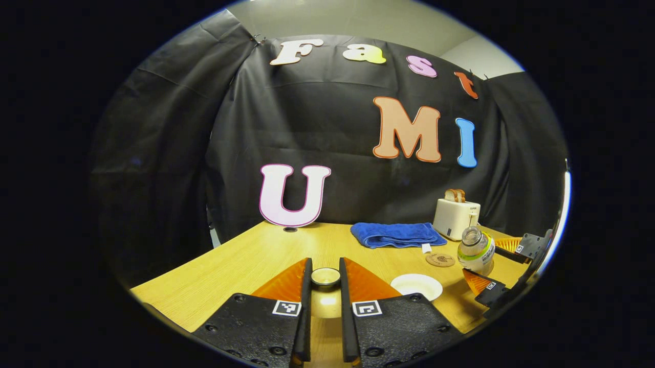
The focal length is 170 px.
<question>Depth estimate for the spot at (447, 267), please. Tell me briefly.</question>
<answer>Estimated at 27.9 centimeters.</answer>
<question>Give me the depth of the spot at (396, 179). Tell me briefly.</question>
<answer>About 65.8 centimeters from the camera.</answer>
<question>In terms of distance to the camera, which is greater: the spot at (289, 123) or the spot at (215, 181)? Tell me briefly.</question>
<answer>The spot at (289, 123) is farther.</answer>
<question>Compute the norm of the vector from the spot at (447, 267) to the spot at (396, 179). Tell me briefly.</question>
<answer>Roughly 46.3 centimeters in a straight line.</answer>
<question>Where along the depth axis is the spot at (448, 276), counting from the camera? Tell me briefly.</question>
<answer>It's 23.7 centimeters away.</answer>
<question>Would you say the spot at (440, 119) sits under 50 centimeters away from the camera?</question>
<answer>no</answer>
